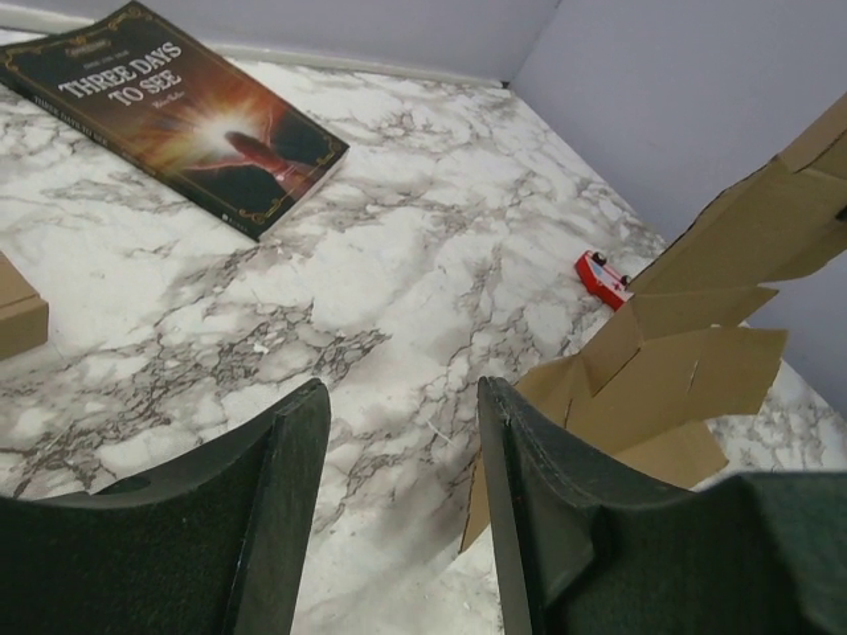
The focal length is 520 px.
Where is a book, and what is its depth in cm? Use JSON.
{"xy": [130, 80], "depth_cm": 37.6}
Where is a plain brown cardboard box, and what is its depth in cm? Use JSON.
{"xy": [671, 364], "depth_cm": 35.7}
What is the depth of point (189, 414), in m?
0.257
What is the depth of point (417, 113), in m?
0.610
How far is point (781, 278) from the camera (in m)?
0.369
